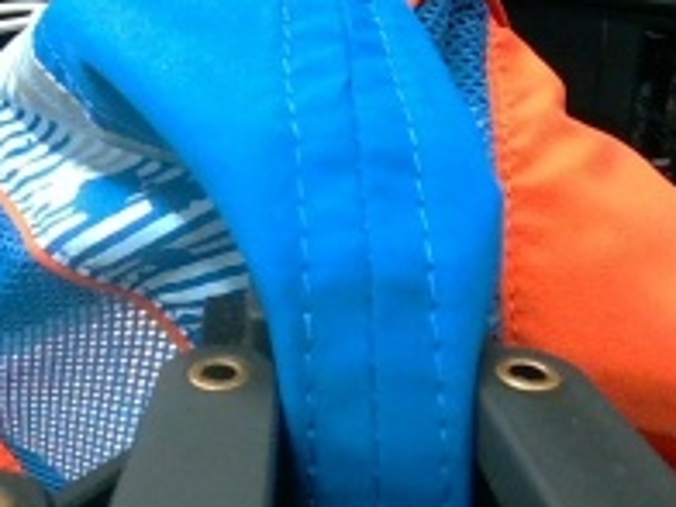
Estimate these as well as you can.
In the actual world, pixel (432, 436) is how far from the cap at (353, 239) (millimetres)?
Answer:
approximately 21 millimetres
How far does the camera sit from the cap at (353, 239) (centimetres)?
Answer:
approximately 7.9 centimetres
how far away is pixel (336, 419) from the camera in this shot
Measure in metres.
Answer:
approximately 0.076 metres
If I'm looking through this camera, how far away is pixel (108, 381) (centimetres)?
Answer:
approximately 12.8 centimetres
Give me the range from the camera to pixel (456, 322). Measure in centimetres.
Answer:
approximately 7.9 centimetres
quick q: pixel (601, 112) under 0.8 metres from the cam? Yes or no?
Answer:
no
